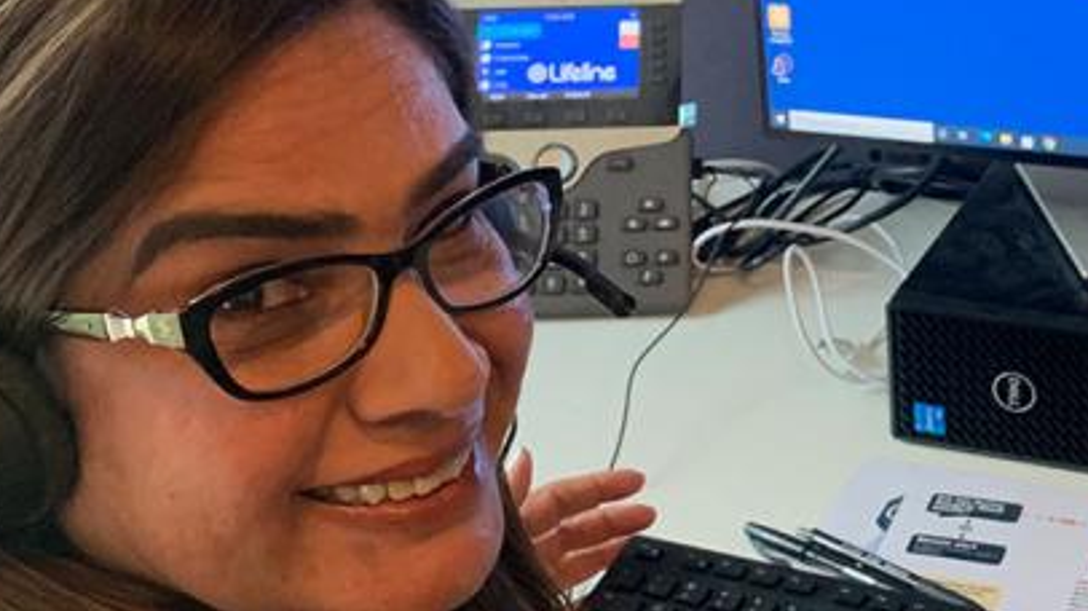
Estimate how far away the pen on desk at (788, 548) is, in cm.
122.8
